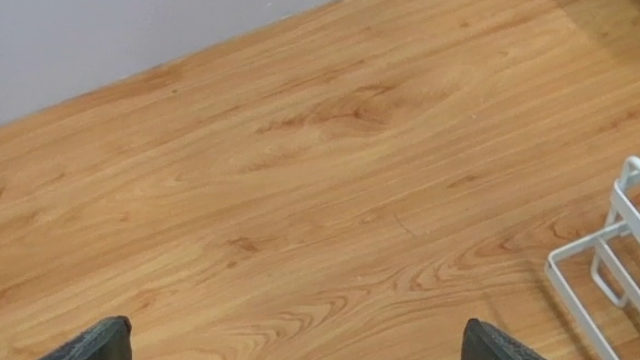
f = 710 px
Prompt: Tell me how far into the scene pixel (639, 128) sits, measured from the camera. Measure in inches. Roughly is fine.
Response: 23 inches.

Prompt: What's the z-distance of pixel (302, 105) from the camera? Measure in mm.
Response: 655 millimeters.

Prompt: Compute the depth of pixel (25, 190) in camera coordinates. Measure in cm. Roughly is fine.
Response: 64 centimeters.

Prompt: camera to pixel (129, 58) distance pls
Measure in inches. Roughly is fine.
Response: 27 inches.

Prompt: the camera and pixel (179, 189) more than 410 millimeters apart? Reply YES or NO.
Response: YES.

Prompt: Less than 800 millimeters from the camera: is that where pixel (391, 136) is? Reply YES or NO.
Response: YES.

